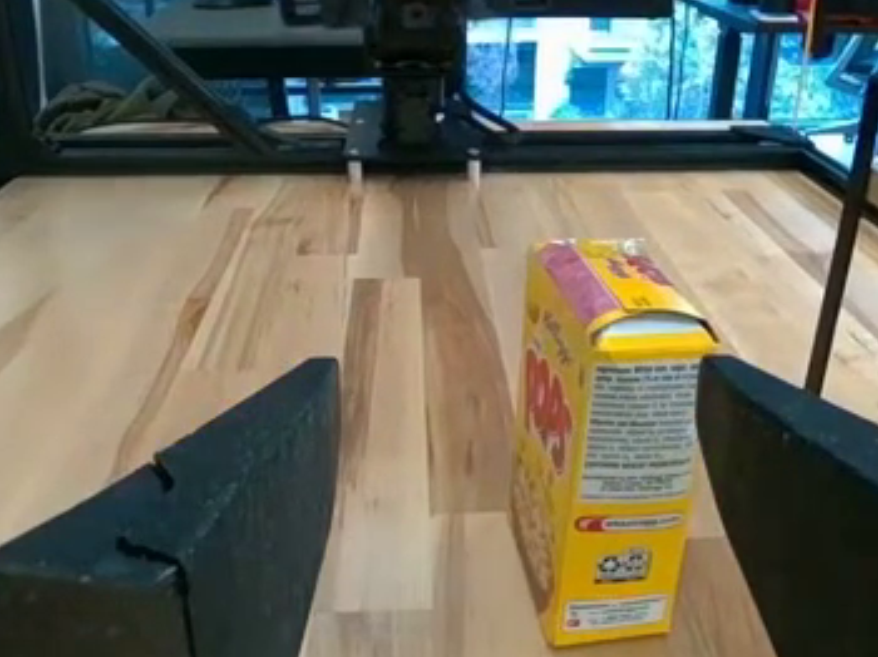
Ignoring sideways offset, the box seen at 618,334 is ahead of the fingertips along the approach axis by 11.3 cm.
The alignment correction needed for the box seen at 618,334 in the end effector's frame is 3.6 cm right and 4.8 cm down.
